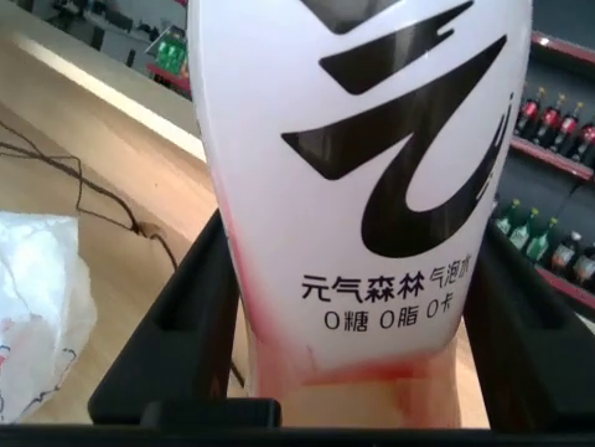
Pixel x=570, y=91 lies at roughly 1.369 m from the camera.
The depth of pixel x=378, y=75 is 0.060 m.
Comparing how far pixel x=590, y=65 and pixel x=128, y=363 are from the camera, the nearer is pixel x=128, y=363.
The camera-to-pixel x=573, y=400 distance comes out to 0.064 m.
